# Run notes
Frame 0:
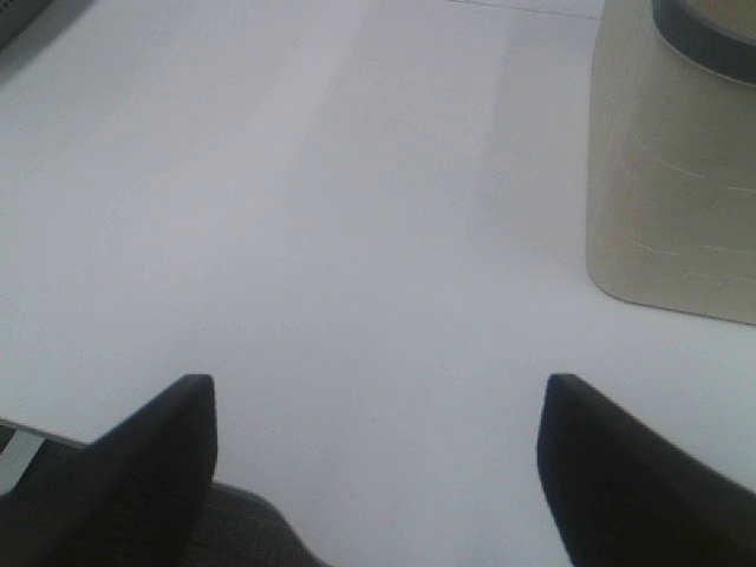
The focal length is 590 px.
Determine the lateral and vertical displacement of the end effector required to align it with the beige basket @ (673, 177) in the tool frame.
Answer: right by 16.2 centimetres; up by 0.1 centimetres
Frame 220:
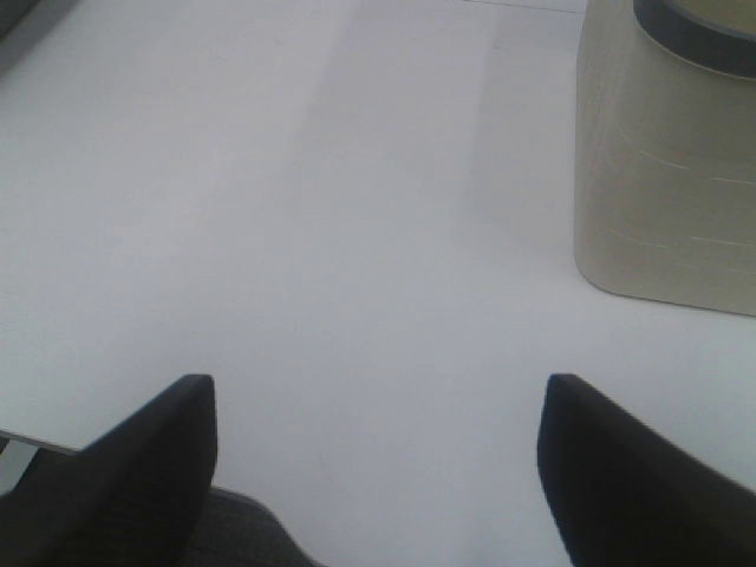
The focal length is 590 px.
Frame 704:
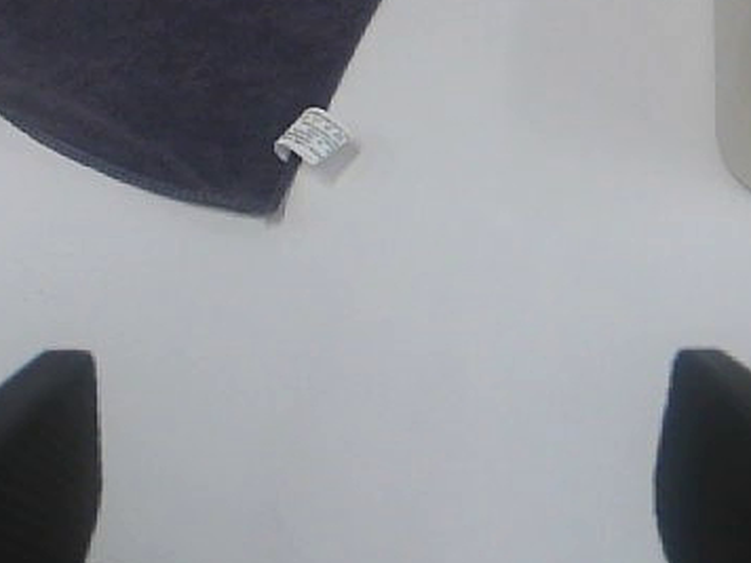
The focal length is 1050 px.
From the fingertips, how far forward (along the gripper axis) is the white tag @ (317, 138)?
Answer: about 31.6 centimetres
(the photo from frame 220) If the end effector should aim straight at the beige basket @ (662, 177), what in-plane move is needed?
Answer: right by 15.8 centimetres; up by 0.0 centimetres
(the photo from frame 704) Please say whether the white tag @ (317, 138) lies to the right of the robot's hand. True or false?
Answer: false
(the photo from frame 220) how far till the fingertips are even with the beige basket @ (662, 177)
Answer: about 21.3 centimetres
